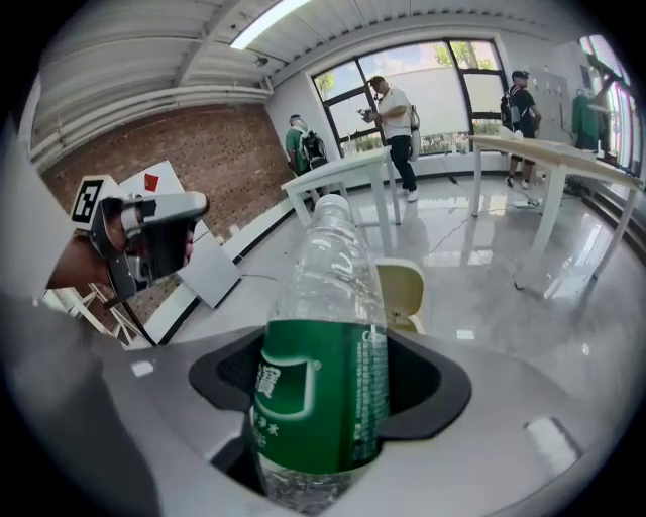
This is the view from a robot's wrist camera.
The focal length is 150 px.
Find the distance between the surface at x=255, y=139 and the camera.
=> Approximately 2.19 metres.
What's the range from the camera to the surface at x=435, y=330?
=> Approximately 0.64 metres.
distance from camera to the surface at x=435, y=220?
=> Approximately 1.31 metres.
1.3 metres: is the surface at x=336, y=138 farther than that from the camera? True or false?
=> True.
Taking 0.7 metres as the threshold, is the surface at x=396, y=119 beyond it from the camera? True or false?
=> True.
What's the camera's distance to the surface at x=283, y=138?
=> Approximately 2.63 metres.
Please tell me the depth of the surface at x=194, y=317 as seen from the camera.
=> Approximately 1.23 metres.
